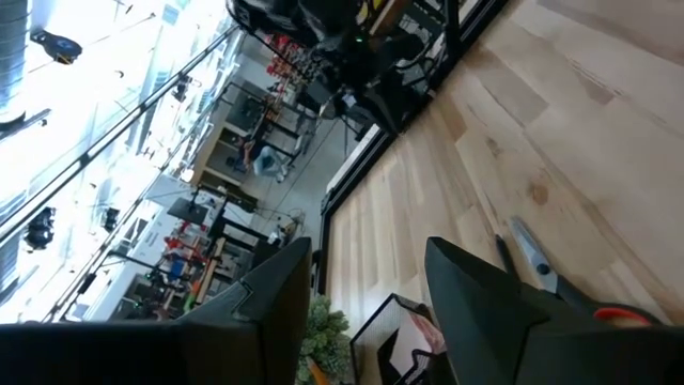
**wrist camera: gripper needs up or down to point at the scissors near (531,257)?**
down

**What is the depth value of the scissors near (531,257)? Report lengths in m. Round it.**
0.35

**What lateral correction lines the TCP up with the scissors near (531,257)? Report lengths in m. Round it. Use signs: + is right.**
0.18

